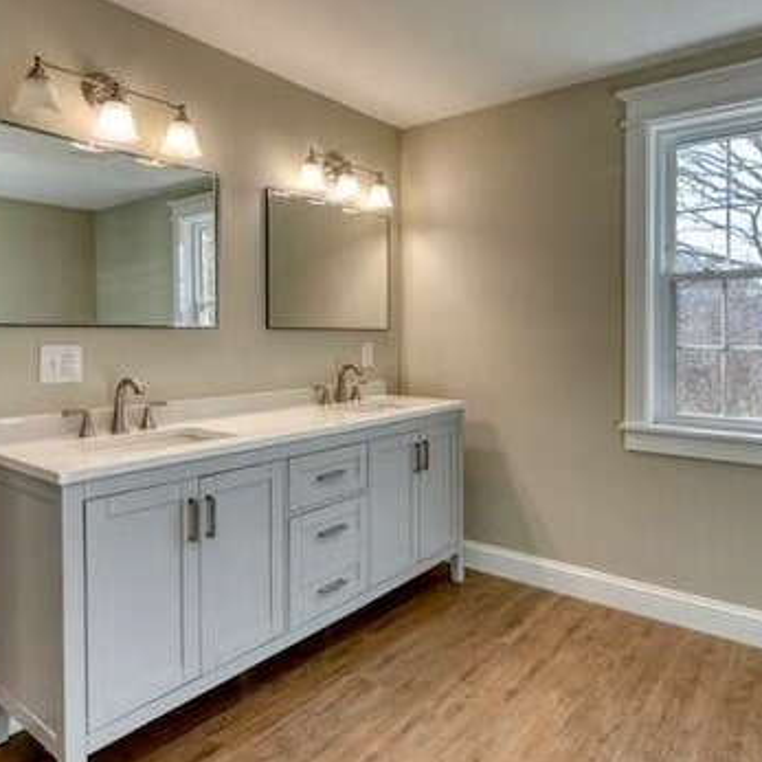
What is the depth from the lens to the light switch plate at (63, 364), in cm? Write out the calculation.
Edge pixels: (38, 364), (83, 364)
Actual span across the view ≈ 14.6 cm
Span in the image = 83 − 38 = 45 px
Focal length ≈ 640 px
Depth = focal length × actual span / span in the image = 640 × 14.6 / 45 = 207.6 cm
